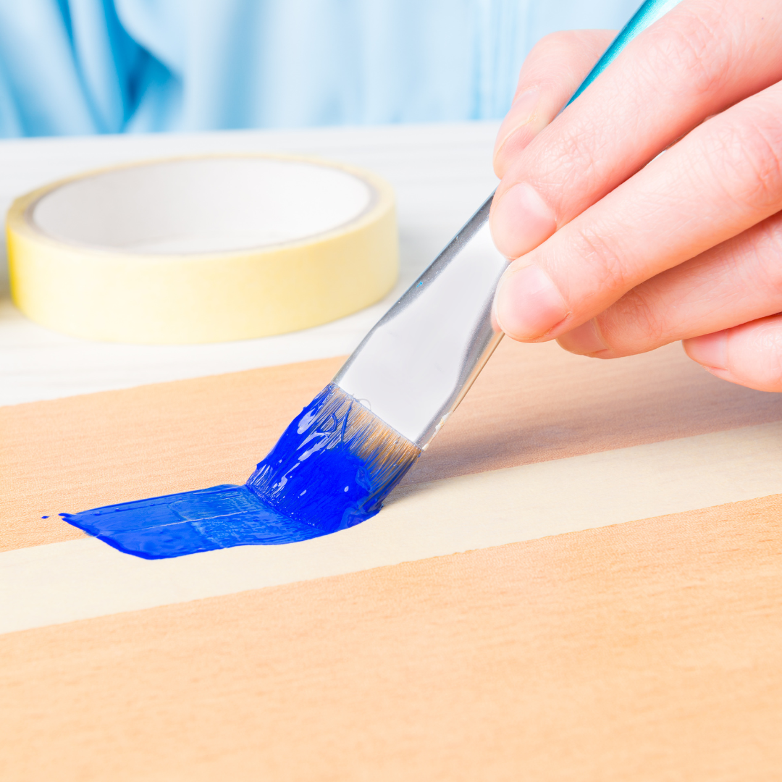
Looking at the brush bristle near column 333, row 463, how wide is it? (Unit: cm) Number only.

2.5

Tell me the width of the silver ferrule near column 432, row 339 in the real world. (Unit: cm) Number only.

2.1

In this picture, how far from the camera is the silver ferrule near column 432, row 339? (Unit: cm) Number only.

24.7

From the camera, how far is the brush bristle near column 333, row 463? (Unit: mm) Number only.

252

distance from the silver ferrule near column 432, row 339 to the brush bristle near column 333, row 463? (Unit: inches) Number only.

1.2

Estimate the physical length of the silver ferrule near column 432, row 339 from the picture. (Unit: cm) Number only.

4.9

